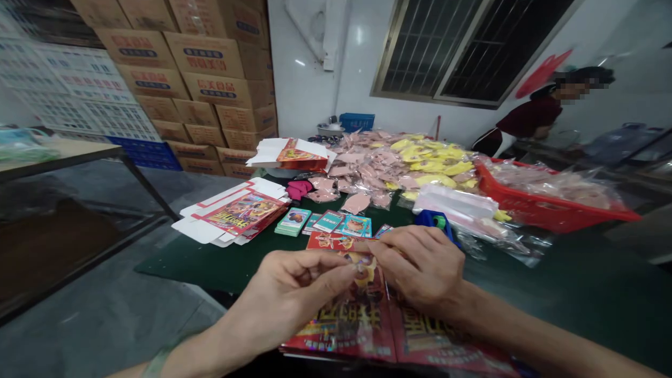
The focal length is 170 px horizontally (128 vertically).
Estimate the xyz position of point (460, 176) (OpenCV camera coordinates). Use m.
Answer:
(0.514, -0.071, 0.714)

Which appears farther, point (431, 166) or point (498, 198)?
point (431, 166)

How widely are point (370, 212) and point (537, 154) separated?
192.2 centimetres

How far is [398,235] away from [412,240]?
1.2cm

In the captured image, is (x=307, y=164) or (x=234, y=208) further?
(x=307, y=164)

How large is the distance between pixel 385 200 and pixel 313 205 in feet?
0.815

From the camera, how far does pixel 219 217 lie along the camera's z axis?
36.8cm

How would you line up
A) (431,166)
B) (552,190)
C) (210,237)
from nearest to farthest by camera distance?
(210,237) → (552,190) → (431,166)

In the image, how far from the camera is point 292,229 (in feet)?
1.318

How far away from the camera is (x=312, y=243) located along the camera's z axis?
0.797 ft

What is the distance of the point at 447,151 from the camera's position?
2.665 feet

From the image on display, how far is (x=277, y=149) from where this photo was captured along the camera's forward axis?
2.083ft

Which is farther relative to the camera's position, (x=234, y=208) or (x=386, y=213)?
(x=386, y=213)

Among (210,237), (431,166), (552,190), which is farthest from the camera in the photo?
(431,166)

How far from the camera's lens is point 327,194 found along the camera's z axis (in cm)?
58.8

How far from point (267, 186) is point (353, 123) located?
1268 mm

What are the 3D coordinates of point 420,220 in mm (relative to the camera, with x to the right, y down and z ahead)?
(242, 119, 492)

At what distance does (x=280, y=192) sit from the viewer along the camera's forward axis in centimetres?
48.6

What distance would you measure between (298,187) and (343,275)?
0.477 m

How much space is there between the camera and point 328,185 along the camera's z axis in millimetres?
622

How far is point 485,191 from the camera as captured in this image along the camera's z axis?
63.7 cm

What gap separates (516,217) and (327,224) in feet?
2.008

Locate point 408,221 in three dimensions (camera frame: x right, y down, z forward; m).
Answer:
(0.243, 0.146, 0.573)
